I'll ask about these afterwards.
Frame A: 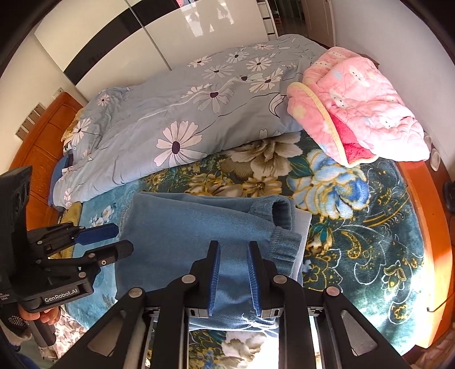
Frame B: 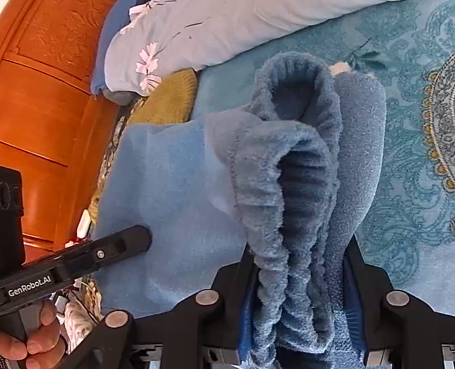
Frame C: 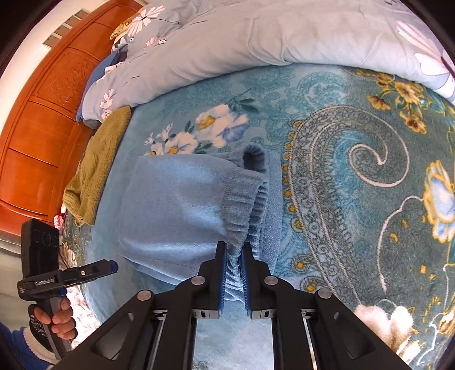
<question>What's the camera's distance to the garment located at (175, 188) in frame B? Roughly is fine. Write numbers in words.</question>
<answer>two hundred eleven millimetres</answer>
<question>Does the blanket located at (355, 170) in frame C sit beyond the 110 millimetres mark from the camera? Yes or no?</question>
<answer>yes</answer>
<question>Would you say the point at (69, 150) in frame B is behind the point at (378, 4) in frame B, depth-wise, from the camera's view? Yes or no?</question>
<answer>yes</answer>
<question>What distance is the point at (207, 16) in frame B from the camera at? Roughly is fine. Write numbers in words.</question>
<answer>five hundred fifty-six millimetres</answer>
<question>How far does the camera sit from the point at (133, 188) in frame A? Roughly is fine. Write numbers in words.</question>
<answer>six hundred three millimetres</answer>
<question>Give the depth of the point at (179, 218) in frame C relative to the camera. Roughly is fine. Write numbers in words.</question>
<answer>one hundred sixty-two millimetres</answer>
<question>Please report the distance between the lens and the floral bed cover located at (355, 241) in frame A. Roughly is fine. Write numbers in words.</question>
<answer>two hundred eighty-seven millimetres</answer>
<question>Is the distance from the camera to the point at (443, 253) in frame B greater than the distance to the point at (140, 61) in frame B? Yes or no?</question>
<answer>no</answer>
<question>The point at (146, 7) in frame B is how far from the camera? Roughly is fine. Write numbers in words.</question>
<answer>seven hundred eighty-nine millimetres</answer>
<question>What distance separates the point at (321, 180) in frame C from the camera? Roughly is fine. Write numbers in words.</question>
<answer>one hundred fifty-six millimetres</answer>
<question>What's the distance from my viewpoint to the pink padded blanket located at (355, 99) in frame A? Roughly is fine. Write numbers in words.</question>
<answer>three hundred twenty-five millimetres</answer>
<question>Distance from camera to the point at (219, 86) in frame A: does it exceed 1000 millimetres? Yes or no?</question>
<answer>no</answer>
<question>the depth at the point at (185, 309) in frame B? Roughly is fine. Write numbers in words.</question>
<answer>eighty-two millimetres</answer>
